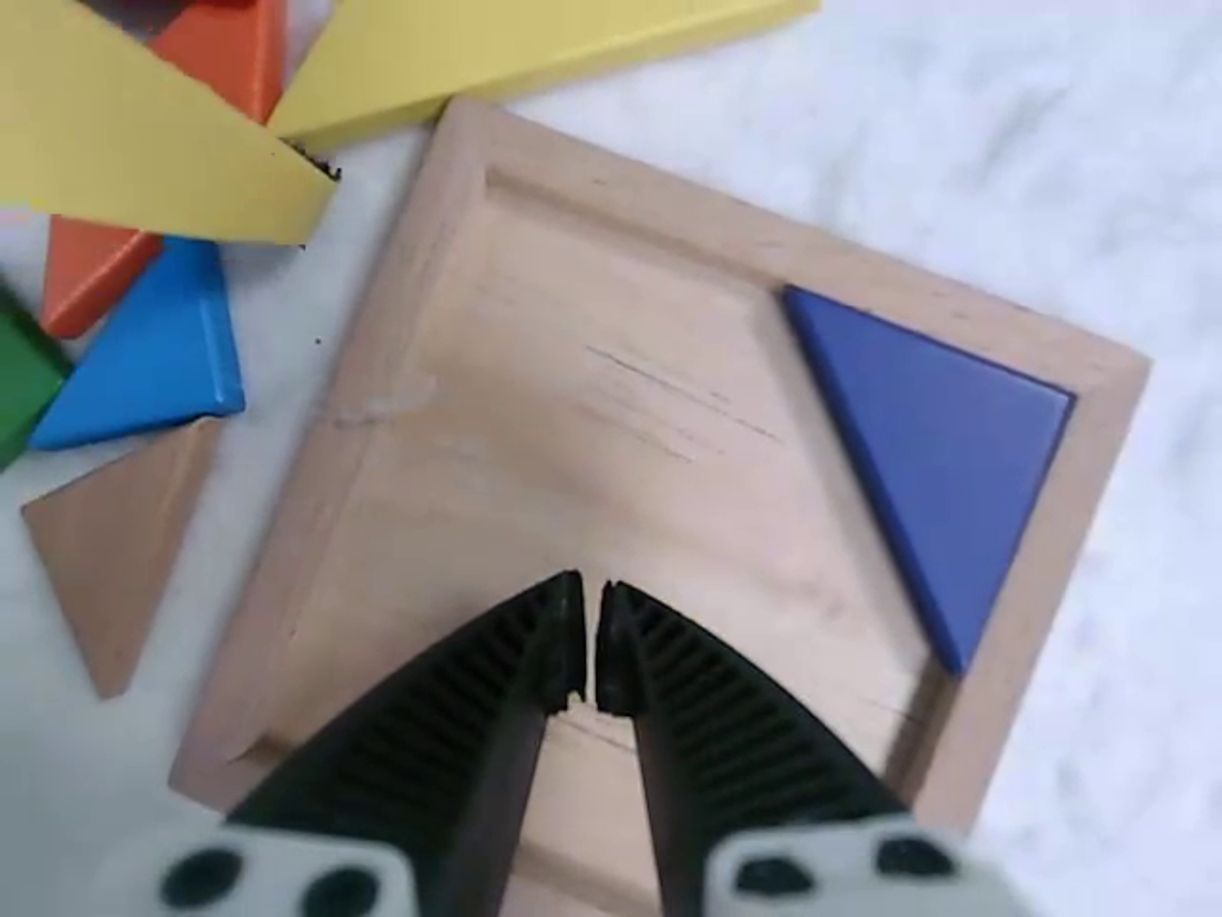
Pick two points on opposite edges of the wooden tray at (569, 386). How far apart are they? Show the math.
Real span ~ 12.1 cm
Edges: (308, 436), (1015, 710)
Apparent span = sqrt((1015 - 308)**2 + (710 - 436)**2) = 758 px
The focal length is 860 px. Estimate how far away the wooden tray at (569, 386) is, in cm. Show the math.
Depth = focal length * real span / apparent span = 860 * 12.1 / 758 = 13.7 cm
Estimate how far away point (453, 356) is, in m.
0.141
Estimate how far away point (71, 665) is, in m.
0.142
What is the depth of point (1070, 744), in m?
0.139
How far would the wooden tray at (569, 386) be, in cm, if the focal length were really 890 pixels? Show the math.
Depth = focal length * real span / apparent span = 890 * 12.1 / 758 = 14.2 cm
